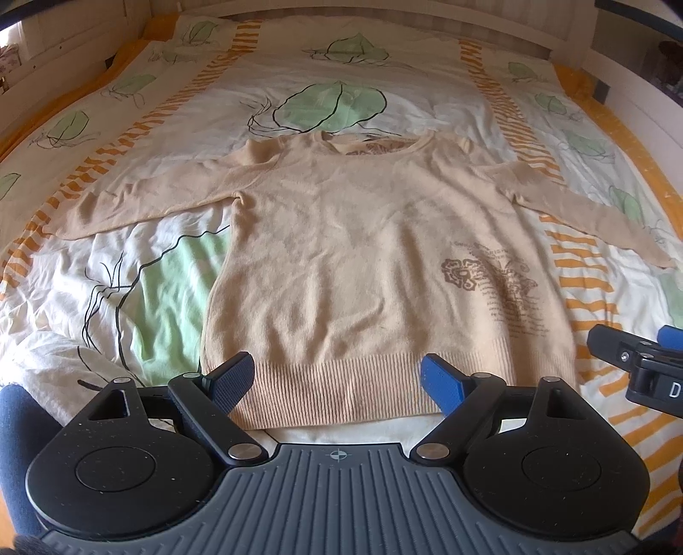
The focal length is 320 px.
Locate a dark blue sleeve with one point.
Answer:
(16, 431)

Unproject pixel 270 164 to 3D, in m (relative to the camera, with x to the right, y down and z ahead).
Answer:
(-0.096, -0.173, 0.424)

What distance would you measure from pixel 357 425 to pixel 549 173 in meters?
0.528

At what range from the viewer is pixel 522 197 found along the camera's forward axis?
0.385 meters

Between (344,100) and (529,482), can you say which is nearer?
(529,482)

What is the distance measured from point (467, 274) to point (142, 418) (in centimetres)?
30.5

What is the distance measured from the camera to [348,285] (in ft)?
0.970

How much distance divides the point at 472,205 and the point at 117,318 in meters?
0.423

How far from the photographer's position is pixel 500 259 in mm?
318

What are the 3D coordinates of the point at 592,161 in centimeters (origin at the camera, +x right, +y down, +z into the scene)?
(57.4, -28.0, 50.4)

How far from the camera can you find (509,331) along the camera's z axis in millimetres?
268

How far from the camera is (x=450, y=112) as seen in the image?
0.574m

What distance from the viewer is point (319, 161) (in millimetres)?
431

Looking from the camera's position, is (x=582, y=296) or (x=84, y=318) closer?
(x=84, y=318)

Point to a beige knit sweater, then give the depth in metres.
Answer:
(366,265), 0.310 metres

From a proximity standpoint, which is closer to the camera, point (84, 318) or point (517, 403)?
point (517, 403)

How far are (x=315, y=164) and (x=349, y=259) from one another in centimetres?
18.9

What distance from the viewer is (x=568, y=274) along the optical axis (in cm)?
31.6

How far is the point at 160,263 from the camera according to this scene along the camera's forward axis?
0.324 m
